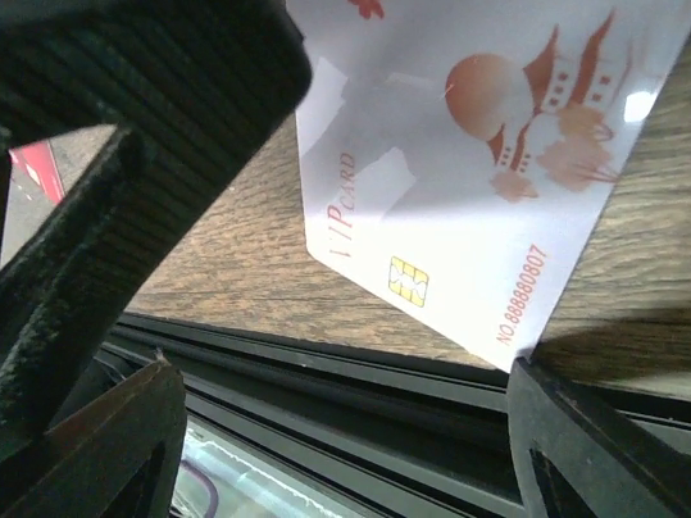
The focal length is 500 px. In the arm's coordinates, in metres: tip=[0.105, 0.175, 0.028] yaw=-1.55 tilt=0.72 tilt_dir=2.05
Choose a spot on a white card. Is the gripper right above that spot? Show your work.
White card: pixel (494, 44)
Where the gripper would land: (409, 318)
Error right in the image ≈ 0.007 m
Error up in the image ≈ 0.063 m
Image right, in the arm's axes = (cos(yaw), sin(yaw)) = (cos(-1.55), sin(-1.55)) = (0.021, -1.000)
Image up, in the arm's axes = (-sin(yaw), cos(yaw)) = (1.000, 0.021)
Move = error right · image right + error up · image up = 0.007 · (0.021, -1.000) + 0.063 · (1.000, 0.021) = (0.063, -0.006) m
Target = tip + move = (0.105, 0.175) + (0.063, -0.006) = (0.168, 0.169) m
Distance to move = √(0.063² + (-0.006)²) = 0.063 m
Lined up (within 0.02 m)? 0.063 ≥ 0.02, so no
